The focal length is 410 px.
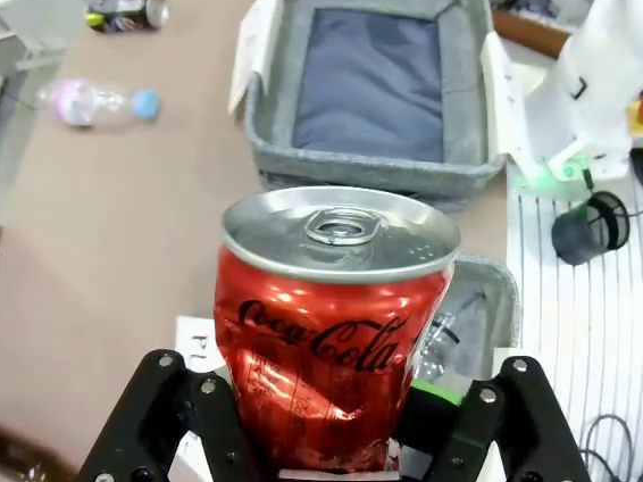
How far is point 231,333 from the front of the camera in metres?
0.096

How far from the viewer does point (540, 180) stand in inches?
19.59

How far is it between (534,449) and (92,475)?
0.339 feet

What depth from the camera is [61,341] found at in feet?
1.095

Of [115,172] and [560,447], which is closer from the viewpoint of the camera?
[560,447]

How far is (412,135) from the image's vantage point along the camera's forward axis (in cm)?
39.7

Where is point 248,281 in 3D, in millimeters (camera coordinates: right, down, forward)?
(-16, 9, 90)

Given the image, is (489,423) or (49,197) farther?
(49,197)

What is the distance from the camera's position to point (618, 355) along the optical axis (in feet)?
1.552

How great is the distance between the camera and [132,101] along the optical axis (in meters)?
0.402

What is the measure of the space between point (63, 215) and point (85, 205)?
0.029 meters

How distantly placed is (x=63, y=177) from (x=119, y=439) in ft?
1.281

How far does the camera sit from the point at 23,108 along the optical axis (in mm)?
1412

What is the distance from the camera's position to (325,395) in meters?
0.089

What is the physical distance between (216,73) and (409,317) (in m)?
0.413

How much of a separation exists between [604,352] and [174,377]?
59.1 centimetres

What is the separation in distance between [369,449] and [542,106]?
1.636ft

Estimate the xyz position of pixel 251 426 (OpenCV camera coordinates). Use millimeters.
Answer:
(-18, 47, 96)

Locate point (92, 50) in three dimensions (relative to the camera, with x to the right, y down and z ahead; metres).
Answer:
(-0.285, -0.240, 0.420)

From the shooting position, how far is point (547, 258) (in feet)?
1.659
